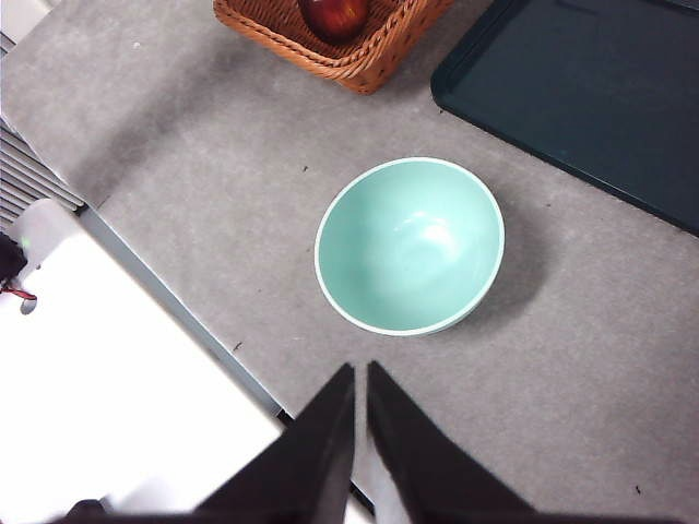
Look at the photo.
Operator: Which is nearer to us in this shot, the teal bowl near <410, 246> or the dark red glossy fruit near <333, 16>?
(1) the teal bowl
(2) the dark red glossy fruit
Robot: 1
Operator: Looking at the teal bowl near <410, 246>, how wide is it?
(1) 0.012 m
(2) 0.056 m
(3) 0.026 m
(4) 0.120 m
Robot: 4
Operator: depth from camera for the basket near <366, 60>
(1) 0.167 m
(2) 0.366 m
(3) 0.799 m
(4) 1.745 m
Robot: 2
